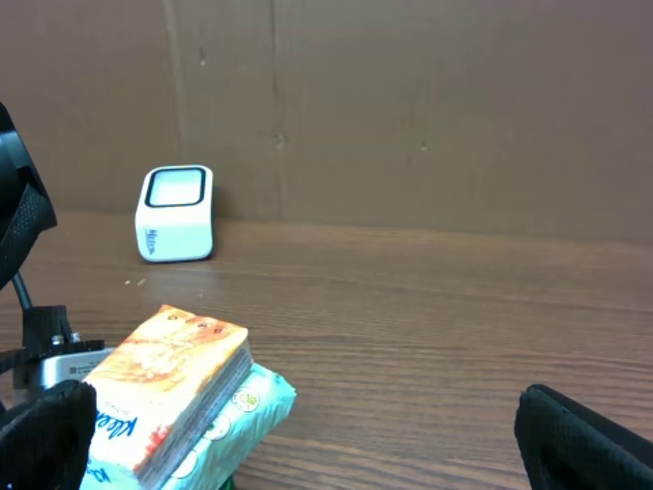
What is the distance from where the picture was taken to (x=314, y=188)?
62.2 centimetres

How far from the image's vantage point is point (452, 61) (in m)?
0.53

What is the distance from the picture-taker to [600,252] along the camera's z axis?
56.6 cm

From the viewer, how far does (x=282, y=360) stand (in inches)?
15.00

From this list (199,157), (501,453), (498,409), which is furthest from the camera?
(199,157)

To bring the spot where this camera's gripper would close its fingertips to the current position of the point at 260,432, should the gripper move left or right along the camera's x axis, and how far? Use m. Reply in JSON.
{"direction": "left", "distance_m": 0.027}

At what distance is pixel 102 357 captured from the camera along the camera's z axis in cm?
22.9

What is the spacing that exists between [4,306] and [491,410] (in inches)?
18.91

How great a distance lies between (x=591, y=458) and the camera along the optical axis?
7.3 cm

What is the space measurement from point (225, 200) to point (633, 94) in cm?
53.0

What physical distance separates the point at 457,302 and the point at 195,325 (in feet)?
1.07

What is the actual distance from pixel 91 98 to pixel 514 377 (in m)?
0.64

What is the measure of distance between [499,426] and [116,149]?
2.014 ft

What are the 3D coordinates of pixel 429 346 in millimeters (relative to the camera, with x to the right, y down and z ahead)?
(91, 90, 398)

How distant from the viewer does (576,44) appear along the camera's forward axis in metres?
0.50

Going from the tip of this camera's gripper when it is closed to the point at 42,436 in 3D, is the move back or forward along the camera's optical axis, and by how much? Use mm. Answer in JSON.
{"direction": "back", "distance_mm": 19}

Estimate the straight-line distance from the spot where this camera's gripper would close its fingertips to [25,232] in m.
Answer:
0.15

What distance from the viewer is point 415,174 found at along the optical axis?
59.0 cm

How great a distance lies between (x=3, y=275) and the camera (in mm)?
177

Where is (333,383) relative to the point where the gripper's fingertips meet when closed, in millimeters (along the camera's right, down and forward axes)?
(10, 77, 262)

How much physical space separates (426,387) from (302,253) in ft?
0.84

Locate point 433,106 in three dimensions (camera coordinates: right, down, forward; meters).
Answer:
(0.132, -0.171, 0.551)

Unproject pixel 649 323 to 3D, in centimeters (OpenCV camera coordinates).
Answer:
(30.8, 7.5, 43.1)

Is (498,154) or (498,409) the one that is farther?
(498,154)

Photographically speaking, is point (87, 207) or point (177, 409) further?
point (87, 207)

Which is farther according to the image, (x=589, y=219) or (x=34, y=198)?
(x=589, y=219)

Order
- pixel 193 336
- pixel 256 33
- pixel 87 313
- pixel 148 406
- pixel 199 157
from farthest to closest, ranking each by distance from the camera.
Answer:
pixel 199 157, pixel 256 33, pixel 87 313, pixel 193 336, pixel 148 406
